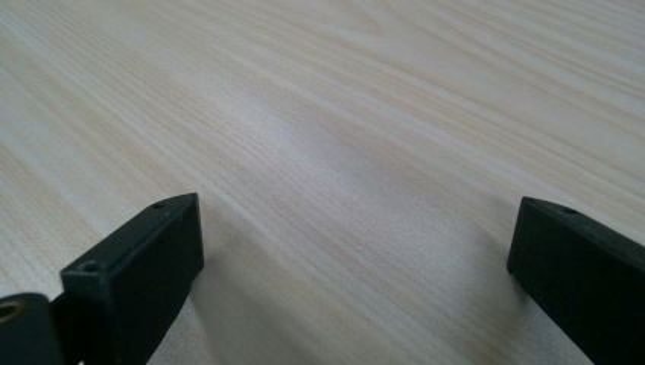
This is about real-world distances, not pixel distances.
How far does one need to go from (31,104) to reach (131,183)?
0.195 feet

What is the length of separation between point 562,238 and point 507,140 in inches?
2.35

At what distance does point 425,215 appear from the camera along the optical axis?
0.348ft

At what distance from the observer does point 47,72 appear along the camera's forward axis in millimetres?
135

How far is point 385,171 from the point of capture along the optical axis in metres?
0.11

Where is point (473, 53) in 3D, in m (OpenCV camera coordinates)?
(0.065, -0.055, 0.140)

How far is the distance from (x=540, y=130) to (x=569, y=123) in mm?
12

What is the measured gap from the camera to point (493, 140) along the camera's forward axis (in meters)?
0.12

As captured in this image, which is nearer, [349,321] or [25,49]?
[349,321]

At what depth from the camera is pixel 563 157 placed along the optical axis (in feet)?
0.38

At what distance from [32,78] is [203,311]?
12.2 cm

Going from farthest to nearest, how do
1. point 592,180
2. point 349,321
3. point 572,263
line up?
point 592,180, point 349,321, point 572,263

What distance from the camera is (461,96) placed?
0.13 meters

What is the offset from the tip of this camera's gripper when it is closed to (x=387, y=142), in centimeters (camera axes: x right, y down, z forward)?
(1.5, -2.1, 0.7)

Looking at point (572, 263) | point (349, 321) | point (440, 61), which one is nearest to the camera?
point (572, 263)

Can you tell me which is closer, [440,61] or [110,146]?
[110,146]

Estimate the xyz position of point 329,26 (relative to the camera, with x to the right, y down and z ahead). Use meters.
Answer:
(0.003, -0.070, 0.148)

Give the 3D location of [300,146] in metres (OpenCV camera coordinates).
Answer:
(-0.008, -0.013, 0.118)

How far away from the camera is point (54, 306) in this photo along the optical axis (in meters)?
0.05

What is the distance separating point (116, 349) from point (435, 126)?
11.3 cm

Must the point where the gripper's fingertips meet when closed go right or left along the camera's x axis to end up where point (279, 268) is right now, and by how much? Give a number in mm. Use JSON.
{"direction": "left", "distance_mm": 22}

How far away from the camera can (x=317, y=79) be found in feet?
0.44

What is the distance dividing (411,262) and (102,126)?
119mm

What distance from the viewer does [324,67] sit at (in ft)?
0.45

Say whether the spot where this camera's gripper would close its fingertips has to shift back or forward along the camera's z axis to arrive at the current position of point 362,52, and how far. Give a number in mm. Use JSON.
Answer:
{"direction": "forward", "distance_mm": 28}

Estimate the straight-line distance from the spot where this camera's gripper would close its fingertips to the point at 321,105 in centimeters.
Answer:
4.0

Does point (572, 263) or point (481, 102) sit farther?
point (481, 102)
